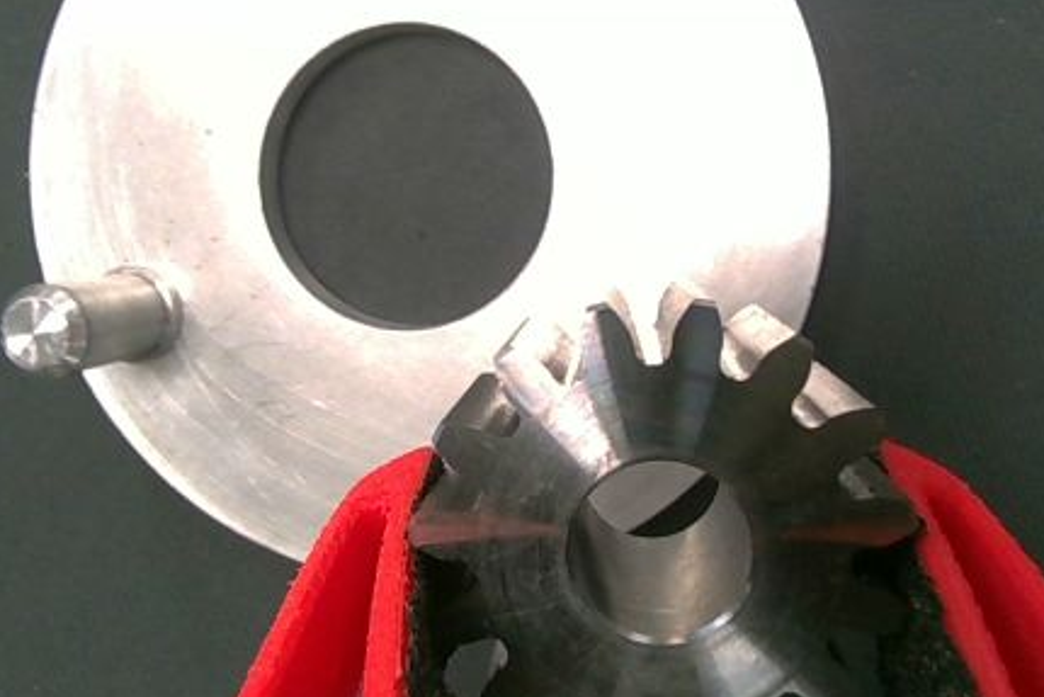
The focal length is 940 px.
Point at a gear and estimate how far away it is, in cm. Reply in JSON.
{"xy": [668, 625], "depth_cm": 7.7}
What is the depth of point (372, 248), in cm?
15.9
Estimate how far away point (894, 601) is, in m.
0.077
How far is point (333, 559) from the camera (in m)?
0.076
